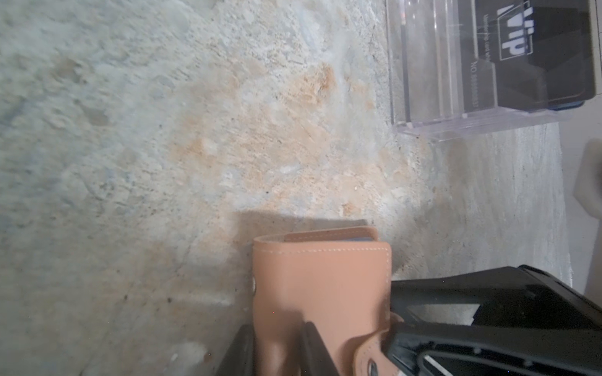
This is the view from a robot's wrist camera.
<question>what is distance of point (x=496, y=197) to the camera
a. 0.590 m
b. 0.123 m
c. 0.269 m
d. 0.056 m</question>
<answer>c.</answer>
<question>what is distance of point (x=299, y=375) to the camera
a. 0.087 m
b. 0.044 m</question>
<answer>a.</answer>
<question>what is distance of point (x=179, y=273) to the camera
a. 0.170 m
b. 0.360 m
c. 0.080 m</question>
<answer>c.</answer>
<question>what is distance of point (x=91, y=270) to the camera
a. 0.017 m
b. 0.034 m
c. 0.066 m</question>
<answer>c.</answer>
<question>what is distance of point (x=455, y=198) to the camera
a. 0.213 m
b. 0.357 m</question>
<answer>a.</answer>
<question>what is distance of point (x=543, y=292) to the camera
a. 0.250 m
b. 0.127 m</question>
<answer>b.</answer>
